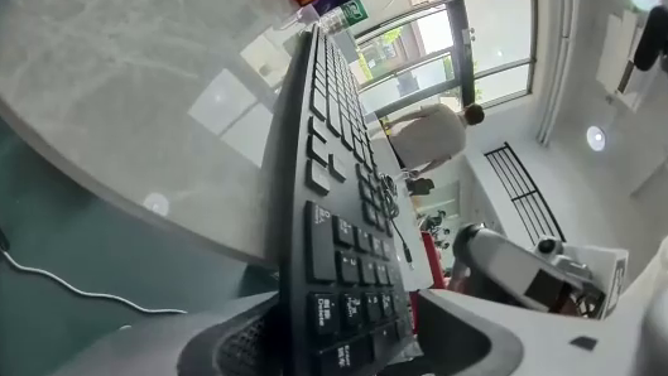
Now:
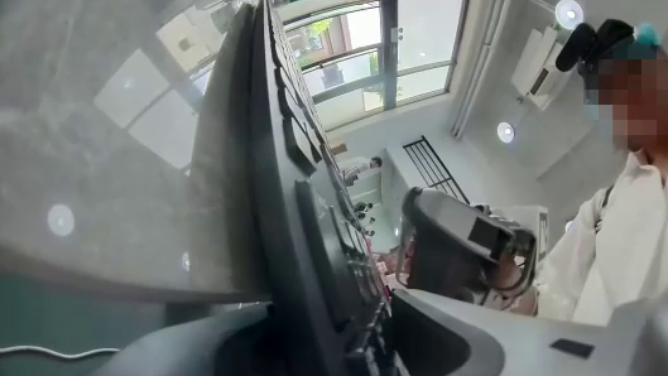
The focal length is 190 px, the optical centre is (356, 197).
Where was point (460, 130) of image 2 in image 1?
[546, 136]
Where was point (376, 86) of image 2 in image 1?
[454, 91]
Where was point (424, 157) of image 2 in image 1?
[508, 166]
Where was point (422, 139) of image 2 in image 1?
[505, 146]
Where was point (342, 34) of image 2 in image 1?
[415, 40]
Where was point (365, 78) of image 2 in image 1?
[441, 84]
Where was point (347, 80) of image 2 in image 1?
[423, 86]
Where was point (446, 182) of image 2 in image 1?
[531, 195]
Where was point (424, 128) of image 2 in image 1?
[507, 133]
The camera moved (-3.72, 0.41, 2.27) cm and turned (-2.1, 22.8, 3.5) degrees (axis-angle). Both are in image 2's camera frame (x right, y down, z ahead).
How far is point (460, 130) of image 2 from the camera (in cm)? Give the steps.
In image 1: (546, 136)
Lens distortion: too large to triangulate
Estimated depth ≈ 532.6 cm
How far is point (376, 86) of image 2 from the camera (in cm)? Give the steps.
In image 1: (454, 91)
Lens distortion: too large to triangulate
Estimated depth ≈ 398.4 cm
